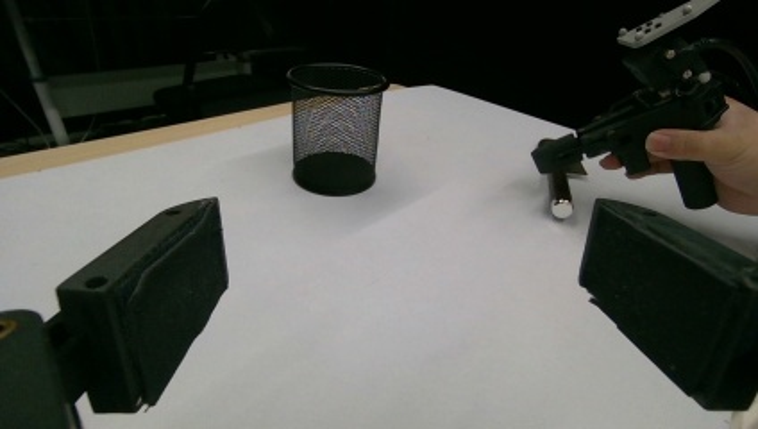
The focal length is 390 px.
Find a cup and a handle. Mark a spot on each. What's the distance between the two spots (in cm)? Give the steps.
Cup: pixel (322, 161), depth ≈ 34.2 cm
Handle: pixel (692, 174), depth ≈ 31.7 cm
Difference across the image ≈ 30.9 cm
Depth difference = 34.2 - 31.7 = 2.5 cm
Straight-line distance = √(difference across the image² + depth difference²) = √(30.9² + 2.5²) = 31.0 cm
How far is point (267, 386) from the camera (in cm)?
19.8
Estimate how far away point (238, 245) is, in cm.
28.9
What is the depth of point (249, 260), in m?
0.276
